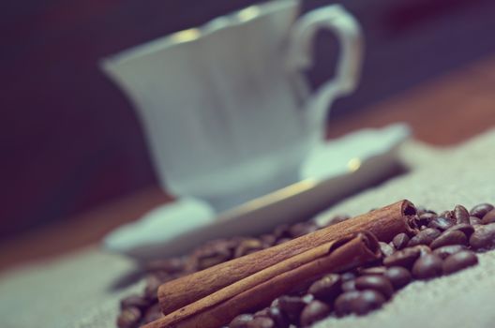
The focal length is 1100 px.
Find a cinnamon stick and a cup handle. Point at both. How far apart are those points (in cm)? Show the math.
Cinnamon stick: pixel (282, 252), depth ~ 34.5 cm
Cup handle: pixel (345, 55), depth ~ 45.5 cm
Offset in the image plane ~ 7.9 cm
Depth offset = 45.5 - 34.5 = 11.0 cm
Straight-line distance = sqrt(offset in the image plane**2 + depth offset**2) = sqrt(7.9**2 + 11.0**2) = 13.5 cm
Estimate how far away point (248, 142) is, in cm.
45.3
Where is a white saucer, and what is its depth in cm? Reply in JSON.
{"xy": [272, 208], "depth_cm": 42.8}
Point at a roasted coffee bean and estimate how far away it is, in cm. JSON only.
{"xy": [449, 239], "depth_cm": 32.8}
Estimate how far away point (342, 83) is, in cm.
45.9
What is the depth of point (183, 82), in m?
0.45
